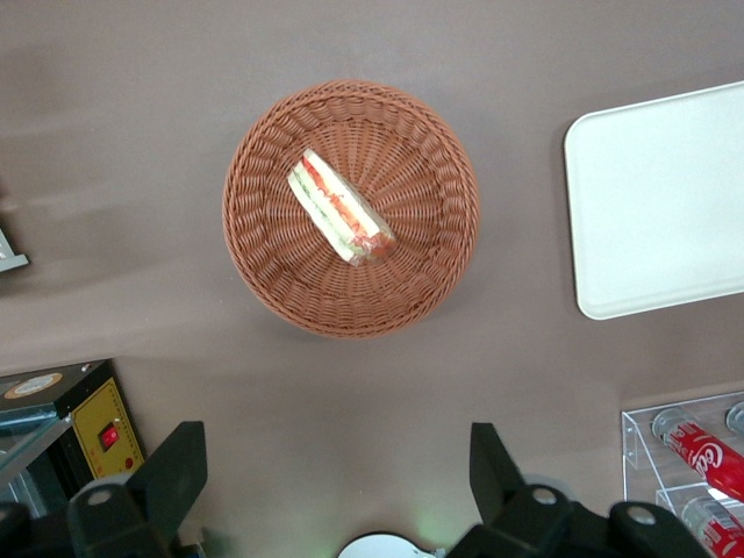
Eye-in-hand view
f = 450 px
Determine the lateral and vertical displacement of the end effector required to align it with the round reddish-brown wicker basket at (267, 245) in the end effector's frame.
Approximately 11.9 centimetres left and 3.4 centimetres up.

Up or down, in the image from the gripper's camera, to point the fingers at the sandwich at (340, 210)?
Camera frame says up.

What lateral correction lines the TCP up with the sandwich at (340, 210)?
About 2.2 centimetres left.

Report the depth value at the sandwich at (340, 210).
46.4 centimetres or so.

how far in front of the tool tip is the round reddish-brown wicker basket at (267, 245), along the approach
40.8 centimetres in the pointing direction.

